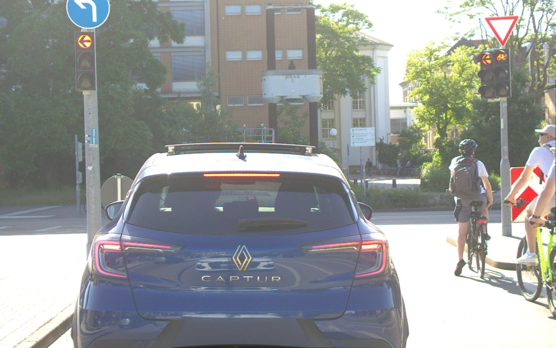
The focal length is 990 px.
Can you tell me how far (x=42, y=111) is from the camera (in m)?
51.3

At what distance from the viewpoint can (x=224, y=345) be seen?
4895mm

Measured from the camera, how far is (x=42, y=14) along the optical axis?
4998 cm

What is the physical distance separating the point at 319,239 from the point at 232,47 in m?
75.2

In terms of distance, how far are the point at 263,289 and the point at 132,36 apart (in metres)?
51.5

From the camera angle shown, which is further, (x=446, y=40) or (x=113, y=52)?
(x=446, y=40)

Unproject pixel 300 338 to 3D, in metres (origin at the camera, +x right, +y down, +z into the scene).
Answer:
(0.12, 0.80, 4.77)

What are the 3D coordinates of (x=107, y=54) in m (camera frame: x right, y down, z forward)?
(-9.27, -6.28, 54.34)

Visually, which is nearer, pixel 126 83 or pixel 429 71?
pixel 126 83

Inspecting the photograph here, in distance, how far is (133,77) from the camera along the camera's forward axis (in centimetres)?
5405

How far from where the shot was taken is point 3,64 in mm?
51678

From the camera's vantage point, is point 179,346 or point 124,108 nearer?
point 179,346

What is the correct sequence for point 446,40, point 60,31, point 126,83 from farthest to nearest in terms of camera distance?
1. point 446,40
2. point 126,83
3. point 60,31

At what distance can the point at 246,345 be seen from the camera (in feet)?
16.0

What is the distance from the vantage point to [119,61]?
53686mm

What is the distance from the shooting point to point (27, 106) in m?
51.0

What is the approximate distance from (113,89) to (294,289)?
48873 millimetres

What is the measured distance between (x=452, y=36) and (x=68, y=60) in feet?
97.8

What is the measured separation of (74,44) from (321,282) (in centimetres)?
4838

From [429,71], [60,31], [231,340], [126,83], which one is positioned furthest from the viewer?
[429,71]

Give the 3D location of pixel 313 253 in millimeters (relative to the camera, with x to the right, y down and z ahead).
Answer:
(188, 410, 4942)

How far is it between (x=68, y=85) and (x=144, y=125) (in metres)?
4.93

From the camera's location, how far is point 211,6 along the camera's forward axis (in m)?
79.5
